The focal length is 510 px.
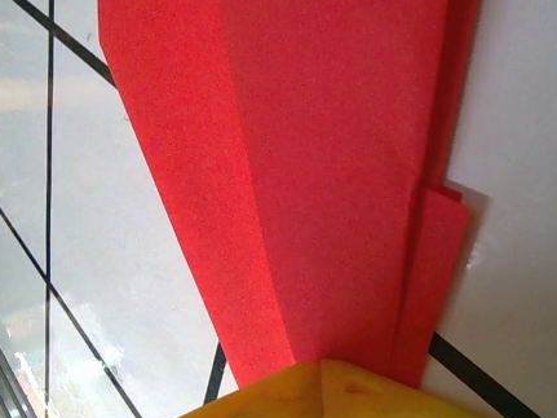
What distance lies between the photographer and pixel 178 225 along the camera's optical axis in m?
0.118

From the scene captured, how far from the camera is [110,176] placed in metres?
0.145

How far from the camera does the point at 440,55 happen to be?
0.062 metres

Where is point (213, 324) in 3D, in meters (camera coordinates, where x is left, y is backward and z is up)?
(0.014, -0.117, -0.026)

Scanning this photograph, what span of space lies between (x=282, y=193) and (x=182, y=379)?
0.245ft

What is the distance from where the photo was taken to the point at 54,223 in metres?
0.186

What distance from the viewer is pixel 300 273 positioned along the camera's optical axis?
0.293ft

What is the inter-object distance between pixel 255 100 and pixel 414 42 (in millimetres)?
31

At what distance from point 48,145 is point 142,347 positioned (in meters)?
0.076

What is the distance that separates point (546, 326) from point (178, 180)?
0.078 meters

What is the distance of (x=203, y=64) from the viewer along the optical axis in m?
0.097

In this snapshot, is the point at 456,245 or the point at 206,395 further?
the point at 206,395

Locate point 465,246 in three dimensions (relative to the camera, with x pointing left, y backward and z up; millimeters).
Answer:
(-26, -68, -5)

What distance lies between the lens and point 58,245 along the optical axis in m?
0.187

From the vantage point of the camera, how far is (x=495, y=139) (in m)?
0.062

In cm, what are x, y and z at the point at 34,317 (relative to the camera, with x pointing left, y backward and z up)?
(10.6, -22.9, -4.7)

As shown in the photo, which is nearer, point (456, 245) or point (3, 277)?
point (456, 245)

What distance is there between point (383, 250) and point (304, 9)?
37mm

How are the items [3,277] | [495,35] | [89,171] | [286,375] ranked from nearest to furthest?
[495,35], [286,375], [89,171], [3,277]

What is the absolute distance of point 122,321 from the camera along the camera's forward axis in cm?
16.0

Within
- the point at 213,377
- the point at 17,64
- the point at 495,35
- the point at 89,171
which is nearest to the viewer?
the point at 495,35
